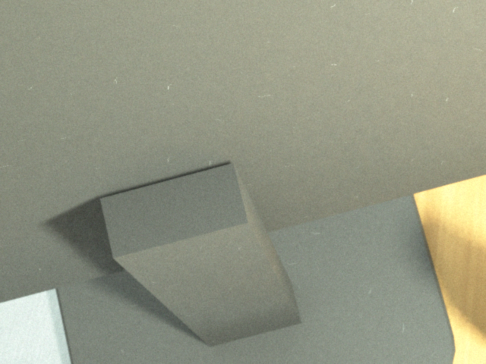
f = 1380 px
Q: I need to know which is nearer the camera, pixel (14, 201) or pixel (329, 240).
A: Pixel (14, 201)
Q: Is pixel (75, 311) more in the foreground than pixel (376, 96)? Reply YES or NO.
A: NO
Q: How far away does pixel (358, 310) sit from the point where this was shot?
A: 79.9 centimeters
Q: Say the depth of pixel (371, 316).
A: 79.7 centimeters
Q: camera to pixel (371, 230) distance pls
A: 81.0 centimeters
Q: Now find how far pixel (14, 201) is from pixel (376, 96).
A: 14.4 centimeters
